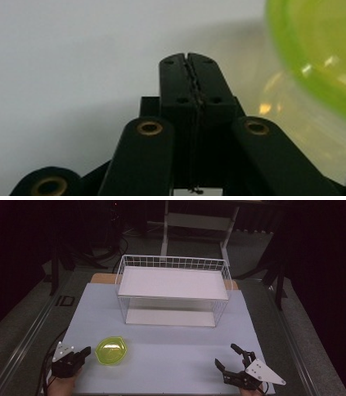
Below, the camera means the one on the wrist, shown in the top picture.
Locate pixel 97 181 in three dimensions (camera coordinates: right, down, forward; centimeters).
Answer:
(-1.6, 1.8, 6.6)

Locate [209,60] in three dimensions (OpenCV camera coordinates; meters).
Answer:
(0.012, -0.013, 0.101)

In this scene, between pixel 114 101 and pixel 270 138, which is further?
pixel 114 101

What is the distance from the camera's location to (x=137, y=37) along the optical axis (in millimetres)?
167

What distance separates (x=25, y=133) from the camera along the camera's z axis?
12.8 cm

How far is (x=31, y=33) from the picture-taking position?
156 millimetres

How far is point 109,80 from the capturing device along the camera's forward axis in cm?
14.9

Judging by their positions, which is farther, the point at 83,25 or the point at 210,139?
the point at 83,25

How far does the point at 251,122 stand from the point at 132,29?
11.1 cm

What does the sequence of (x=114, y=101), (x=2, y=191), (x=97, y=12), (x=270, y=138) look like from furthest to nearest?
(x=97, y=12)
(x=114, y=101)
(x=2, y=191)
(x=270, y=138)

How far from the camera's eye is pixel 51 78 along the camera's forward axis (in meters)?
0.14

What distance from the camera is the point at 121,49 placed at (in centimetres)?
16.1

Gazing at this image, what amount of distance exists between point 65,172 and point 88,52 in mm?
104

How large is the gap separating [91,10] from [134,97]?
0.208 feet

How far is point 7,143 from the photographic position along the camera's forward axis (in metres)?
0.12

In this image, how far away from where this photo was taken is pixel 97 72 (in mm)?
150

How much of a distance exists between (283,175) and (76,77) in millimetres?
113

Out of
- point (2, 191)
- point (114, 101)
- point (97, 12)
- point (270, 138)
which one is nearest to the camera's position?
point (270, 138)

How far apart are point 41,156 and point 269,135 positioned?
0.309 ft

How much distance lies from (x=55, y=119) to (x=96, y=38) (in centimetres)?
5.1

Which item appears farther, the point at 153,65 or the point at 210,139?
the point at 153,65

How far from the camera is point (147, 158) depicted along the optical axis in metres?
0.06

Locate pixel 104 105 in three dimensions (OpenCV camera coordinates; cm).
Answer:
(-3.2, 0.3, 14.2)
